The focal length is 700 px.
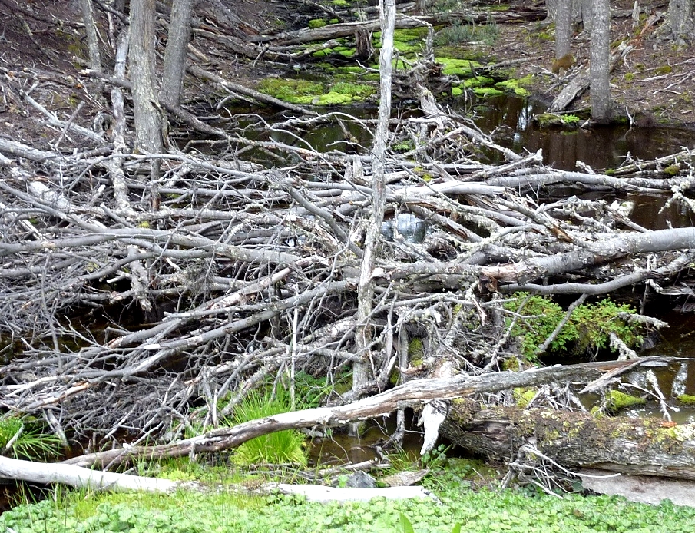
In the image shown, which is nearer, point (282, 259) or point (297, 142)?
point (282, 259)

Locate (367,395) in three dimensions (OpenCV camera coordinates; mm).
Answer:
(160, 1027, 5580)

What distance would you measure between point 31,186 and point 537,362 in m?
6.26

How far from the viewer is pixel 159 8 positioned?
16981 mm

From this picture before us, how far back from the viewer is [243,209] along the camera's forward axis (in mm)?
7107

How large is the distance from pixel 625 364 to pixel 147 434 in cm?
353

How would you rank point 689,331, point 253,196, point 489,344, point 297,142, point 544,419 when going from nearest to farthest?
1. point 544,419
2. point 489,344
3. point 689,331
4. point 253,196
5. point 297,142

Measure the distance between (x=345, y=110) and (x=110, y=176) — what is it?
7.74 m

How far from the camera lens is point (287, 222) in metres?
6.28

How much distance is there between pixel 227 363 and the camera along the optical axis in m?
5.87

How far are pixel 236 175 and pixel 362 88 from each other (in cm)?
1019

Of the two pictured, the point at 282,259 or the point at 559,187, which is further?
the point at 559,187

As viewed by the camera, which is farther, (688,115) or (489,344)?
(688,115)

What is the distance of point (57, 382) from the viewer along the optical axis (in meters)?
5.66

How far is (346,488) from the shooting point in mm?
4535

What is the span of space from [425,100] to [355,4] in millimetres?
13831

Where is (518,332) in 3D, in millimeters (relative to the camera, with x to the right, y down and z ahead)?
(1601, 614, 6520)

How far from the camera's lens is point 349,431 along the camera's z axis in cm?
570

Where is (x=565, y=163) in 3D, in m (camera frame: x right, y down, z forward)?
(3.83, -1.81, 12.27)

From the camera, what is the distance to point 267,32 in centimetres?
1983

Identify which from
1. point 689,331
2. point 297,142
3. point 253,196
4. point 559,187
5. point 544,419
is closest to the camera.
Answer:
point 544,419

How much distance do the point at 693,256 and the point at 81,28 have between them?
1383 cm

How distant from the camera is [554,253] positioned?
6.61 metres
